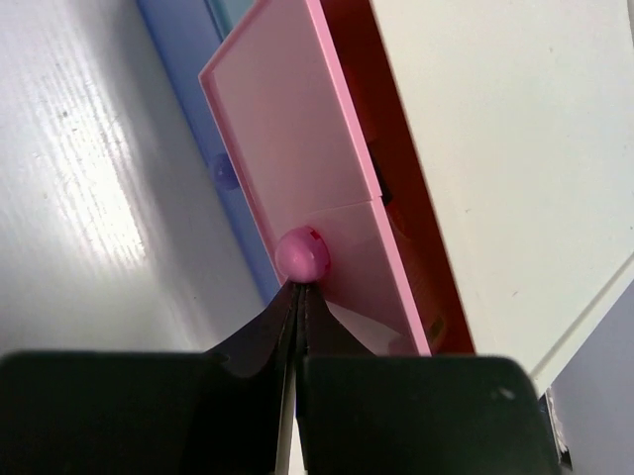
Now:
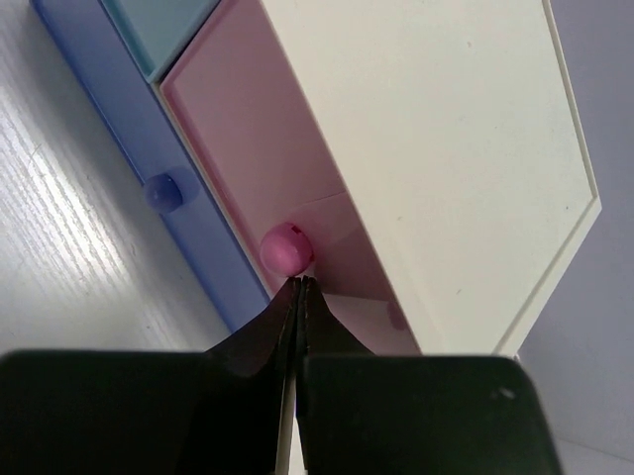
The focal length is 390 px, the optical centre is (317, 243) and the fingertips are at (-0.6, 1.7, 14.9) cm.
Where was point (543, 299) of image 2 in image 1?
[594, 321]
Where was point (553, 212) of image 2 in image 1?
[617, 230]
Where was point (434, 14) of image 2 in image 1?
[519, 15]
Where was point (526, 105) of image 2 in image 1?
[601, 116]
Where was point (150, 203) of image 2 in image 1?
[214, 178]
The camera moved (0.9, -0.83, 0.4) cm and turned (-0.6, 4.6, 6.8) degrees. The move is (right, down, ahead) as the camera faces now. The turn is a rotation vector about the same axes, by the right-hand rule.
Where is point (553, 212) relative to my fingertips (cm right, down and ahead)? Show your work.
Match in image 1: (617, 230)
Lens distortion: small
Corrected for the turn = (617, 230) rotated by (0.6, -4.6, -6.8) degrees = (567, 195)
Disparity in y = 195 - 212 = -17 px
Pixels from centre = 195 - 243 = -48 px
Depth = (focal length · move down - pixels from centre · move ahead) / disparity = (390 · (-0.83) - (-48) · 0.4) / (-17) = (-323.7 - (-19.2)) / (-17) = -304.5 / (-17) = 17.9 cm
Right of the camera ≈ 11.0 cm
Down from the camera ≈ -1.4 cm
From the fingertips = (right, down, depth) - fingertips = (11.0, -1.4, 17.9) - (-0.6, 1.7, 14.9) = (11.6, -3.1, 3.0) cm
If I closed now, would that point be between the fingertips? no
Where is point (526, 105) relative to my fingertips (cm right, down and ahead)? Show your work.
Match in image 1: (601, 116)
Lens distortion: small
Corrected for the turn = (601, 116) rotated by (0.6, -4.6, -6.8) degrees = (541, 89)
Disparity in y = 89 - 105 = -16 px
Pixels from centre = 89 - 243 = -154 px
Depth = (focal length · move down - pixels from centre · move ahead) / disparity = (390 · (-0.83) - (-154) · 0.4) / (-16) = (-323.7 - (-61.6)) / (-16) = -262.1 / (-16) = 16.4 cm
Right of the camera = (x - centre x) · depth / focal length = (526 - 317) · 16.4 / 390 = 8.8 cm
Down from the camera = (y - centre y) · depth / focal length = (105 - 243) · 16.4 / 390 = -5.8 cm
From the fingertips = (right, down, depth) - fingertips = (8.8, -5.8, 16.4) - (-0.6, 1.7, 14.9) = (9.4, -7.5, 1.5) cm
If I closed now, would that point be between the fingertips? no
